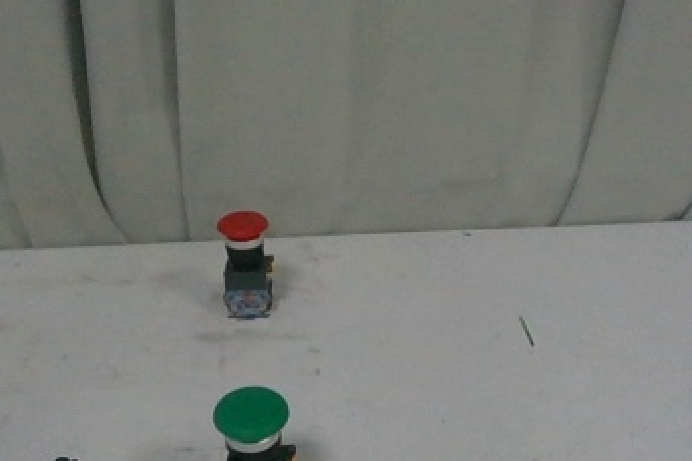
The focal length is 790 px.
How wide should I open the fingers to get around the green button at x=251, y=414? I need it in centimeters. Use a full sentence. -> The green button at x=251, y=414 has a width of 4 cm.
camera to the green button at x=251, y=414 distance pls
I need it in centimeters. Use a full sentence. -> The camera depth at the green button at x=251, y=414 is 39 cm.
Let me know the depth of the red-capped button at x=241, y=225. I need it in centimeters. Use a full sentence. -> From the look of it, the red-capped button at x=241, y=225 is 58 cm from the camera.
